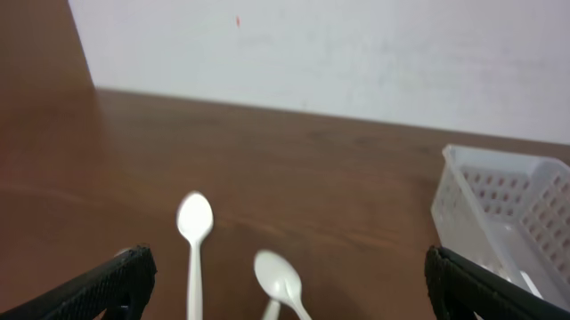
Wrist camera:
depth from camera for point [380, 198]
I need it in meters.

The depth is 0.383m.

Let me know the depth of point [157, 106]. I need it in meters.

That's 0.592m.

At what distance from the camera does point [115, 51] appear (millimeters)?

The depth is 602mm.

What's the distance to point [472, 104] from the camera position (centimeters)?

Roughly 53.3cm.

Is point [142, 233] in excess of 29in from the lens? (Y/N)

N

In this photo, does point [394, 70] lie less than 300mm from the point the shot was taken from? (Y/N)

N

